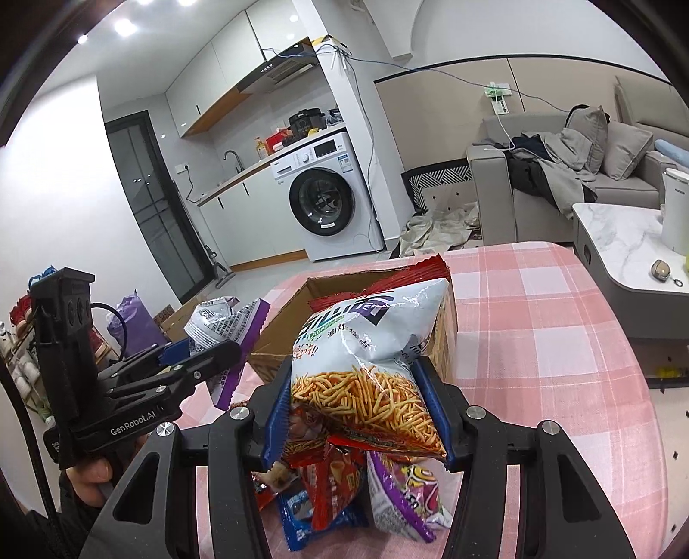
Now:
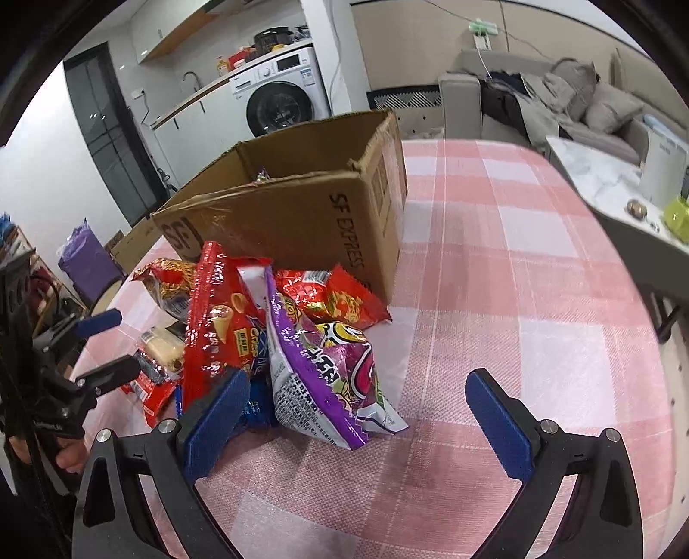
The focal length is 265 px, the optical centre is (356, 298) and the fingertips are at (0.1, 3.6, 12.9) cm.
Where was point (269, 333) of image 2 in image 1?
[372, 479]
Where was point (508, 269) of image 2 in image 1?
[538, 397]
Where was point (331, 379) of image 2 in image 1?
[415, 506]
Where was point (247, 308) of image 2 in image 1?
[352, 457]
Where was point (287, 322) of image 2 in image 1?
[383, 469]
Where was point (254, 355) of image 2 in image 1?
[357, 487]
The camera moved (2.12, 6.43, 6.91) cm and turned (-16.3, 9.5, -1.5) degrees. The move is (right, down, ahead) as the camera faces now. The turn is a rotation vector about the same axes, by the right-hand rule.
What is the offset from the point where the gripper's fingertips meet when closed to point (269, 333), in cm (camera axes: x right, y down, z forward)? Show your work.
In image 1: (372, 479)
Lens distortion: too large to triangulate
Depth: about 11.8 cm
Right of the camera: about -4.1 cm
Down from the camera: about 1.7 cm
Offset = (right, down, depth) - fingertips = (-4.1, 1.7, 11.8) - (0.1, 3.6, 12.9) = (-4.2, -1.9, -1.1) cm
Between the fingers? no
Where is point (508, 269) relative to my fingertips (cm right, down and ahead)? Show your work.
In image 1: (538, 397)
Lens distortion: too large to triangulate
Depth: about 19.9 cm
Right of the camera: about 13.0 cm
Down from the camera: about -2.4 cm
Offset = (right, down, depth) - fingertips = (13.0, -2.4, 19.9) - (0.1, 3.6, 12.9) = (12.9, -6.0, 7.0) cm
Between the fingers? no
